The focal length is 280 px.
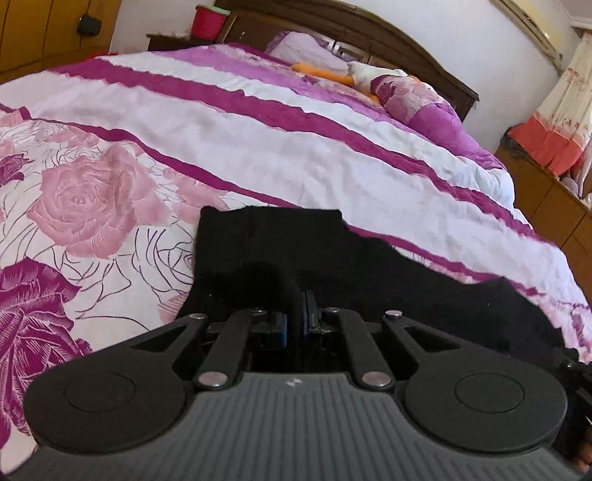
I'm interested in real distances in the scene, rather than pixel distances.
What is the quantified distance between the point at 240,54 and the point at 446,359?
60.04 inches

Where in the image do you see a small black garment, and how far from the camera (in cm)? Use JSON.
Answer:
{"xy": [289, 244], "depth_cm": 19.3}

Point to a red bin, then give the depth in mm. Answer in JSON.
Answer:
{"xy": [208, 22], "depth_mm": 1383}

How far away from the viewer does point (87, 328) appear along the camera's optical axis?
9.8 cm

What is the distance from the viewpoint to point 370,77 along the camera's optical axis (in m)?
1.20

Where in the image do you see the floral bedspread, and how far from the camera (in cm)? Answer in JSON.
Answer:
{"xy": [92, 192], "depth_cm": 16.1}

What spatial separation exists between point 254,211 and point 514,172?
2340 mm

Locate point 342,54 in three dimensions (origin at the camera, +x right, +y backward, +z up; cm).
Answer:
(32.1, -158.5, 120.4)

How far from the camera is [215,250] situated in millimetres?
166

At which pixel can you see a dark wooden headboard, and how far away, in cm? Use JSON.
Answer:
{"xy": [370, 33], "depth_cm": 152.3}

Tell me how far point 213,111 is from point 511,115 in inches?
101.29

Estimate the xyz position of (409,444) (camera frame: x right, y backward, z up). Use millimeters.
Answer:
(21, -37, -40)

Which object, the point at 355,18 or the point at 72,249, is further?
the point at 355,18

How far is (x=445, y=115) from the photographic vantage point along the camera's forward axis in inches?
34.40

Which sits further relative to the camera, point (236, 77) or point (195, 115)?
point (236, 77)

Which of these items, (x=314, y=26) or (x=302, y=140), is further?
(x=314, y=26)

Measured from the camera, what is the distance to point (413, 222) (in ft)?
0.99

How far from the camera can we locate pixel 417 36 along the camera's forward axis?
4.932 feet

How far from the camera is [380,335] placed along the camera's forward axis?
0.289 ft

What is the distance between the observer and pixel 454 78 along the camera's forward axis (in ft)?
5.28

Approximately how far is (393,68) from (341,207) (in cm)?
188.6
